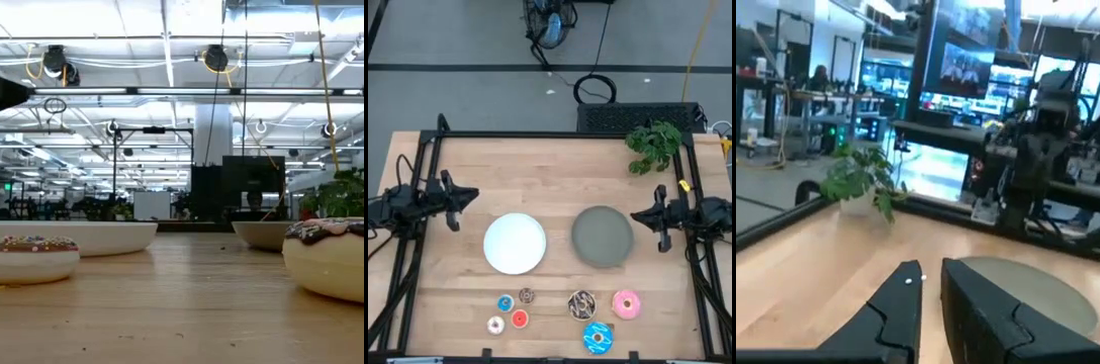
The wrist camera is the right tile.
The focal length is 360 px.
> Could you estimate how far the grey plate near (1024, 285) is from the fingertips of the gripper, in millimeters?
My estimate: 449 millimeters.
